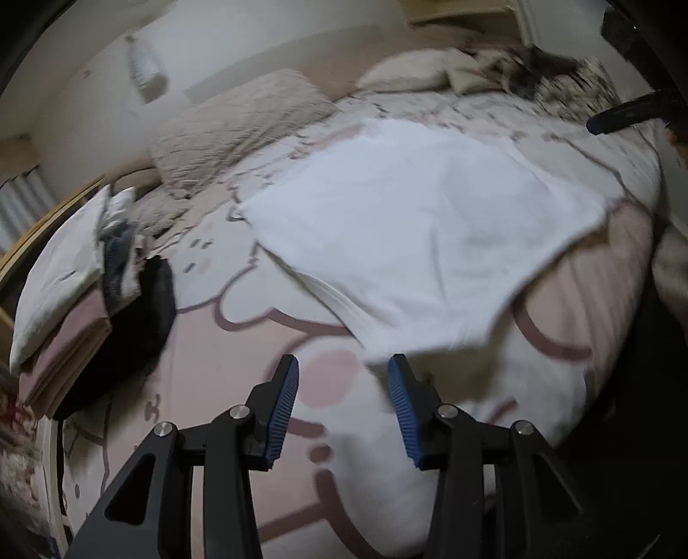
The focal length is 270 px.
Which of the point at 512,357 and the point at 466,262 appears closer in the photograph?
the point at 512,357

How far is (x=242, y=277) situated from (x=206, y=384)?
0.143m

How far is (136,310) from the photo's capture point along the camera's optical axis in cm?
25.8

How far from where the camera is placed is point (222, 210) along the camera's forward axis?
50.5cm

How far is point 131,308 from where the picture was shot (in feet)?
0.819

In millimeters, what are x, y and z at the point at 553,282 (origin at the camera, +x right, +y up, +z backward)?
(159, 7, -151)

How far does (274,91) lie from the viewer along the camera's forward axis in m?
0.747

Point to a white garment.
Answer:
(421, 223)

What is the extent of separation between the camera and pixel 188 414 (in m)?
0.187

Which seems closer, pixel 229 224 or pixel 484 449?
pixel 484 449

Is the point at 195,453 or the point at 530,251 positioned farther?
the point at 530,251

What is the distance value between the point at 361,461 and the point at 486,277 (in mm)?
149

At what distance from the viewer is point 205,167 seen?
72.9 centimetres

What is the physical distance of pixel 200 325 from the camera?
0.271m

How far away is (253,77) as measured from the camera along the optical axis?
90.7cm

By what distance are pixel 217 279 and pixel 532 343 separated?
352 mm

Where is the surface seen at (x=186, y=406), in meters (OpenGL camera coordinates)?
(-0.140, -0.104, -0.193)

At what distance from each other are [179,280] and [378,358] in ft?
1.233

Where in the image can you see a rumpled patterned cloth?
(559, 77)
